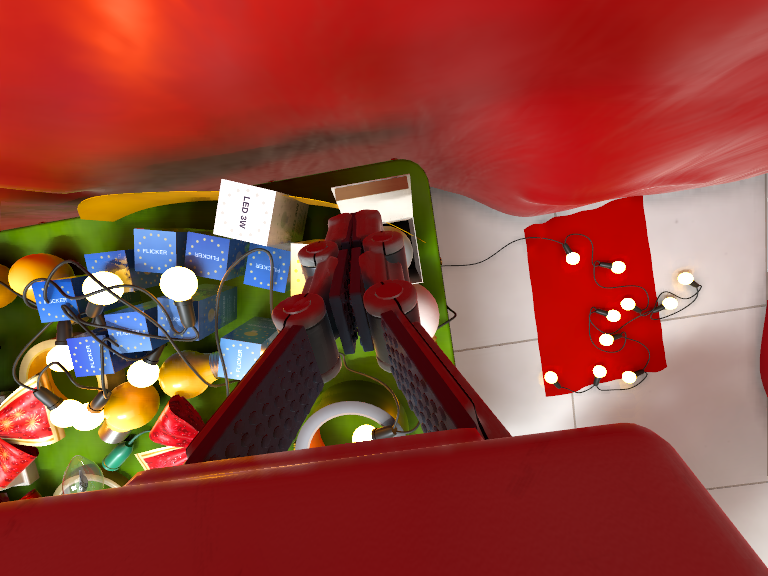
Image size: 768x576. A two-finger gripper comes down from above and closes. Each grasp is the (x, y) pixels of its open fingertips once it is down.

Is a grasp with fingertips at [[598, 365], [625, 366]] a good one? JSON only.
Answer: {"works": false, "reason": "finger_hits_object"}

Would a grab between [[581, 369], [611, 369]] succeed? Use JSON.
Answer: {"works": true}

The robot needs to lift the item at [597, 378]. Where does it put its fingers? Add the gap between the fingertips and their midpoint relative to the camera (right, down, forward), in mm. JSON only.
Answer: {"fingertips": [[580, 370], [610, 374]], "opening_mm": 62, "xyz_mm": [444, 178, 791]}

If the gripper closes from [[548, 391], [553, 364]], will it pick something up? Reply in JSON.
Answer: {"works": true}

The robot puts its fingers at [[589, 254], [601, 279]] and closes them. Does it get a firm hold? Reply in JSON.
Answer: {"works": false, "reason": "slips"}

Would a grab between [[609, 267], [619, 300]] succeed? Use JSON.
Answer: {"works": false, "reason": "finger_hits_object"}

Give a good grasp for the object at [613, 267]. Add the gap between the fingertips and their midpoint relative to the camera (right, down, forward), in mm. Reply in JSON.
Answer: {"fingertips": [[604, 253], [616, 278]], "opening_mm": 59, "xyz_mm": [453, -44, 755]}

